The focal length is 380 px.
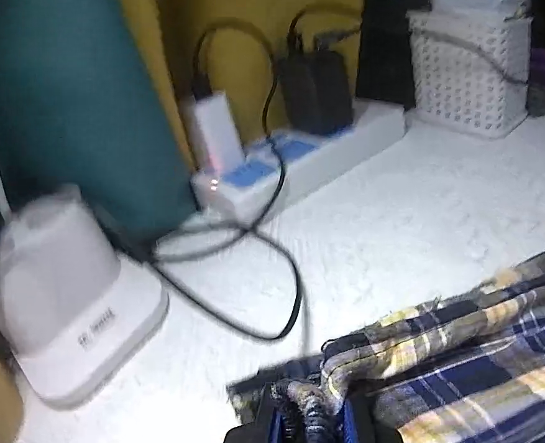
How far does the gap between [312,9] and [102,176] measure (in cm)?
20.4

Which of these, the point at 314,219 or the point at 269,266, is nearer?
the point at 269,266

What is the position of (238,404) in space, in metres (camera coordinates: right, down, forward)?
(-0.014, 0.070, 0.136)

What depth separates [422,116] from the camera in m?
0.364

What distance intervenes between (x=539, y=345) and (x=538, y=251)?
85 mm

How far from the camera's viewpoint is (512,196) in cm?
24.2

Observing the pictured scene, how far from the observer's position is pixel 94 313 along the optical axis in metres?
0.213

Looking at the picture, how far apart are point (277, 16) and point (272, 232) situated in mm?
171

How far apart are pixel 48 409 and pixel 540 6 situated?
829 millimetres

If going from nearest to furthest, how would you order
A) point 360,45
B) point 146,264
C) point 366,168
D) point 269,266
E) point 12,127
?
point 12,127 < point 269,266 < point 146,264 < point 366,168 < point 360,45

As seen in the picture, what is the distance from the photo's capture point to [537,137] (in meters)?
0.306

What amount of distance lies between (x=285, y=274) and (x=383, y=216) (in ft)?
0.259

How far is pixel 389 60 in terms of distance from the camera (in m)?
0.342

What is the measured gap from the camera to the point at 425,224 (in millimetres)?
234

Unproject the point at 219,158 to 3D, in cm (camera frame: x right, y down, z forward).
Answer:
(-4.0, -4.8, 28.6)

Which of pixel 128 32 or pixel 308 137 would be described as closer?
pixel 128 32

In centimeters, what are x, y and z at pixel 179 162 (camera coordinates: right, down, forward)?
(-6.7, -4.4, 26.9)

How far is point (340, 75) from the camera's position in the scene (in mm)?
288

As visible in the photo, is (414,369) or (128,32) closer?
(414,369)

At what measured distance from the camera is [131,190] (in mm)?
244

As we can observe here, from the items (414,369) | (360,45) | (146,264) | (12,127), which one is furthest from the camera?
(360,45)

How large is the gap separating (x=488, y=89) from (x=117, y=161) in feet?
0.990

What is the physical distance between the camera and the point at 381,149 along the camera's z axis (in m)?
0.322
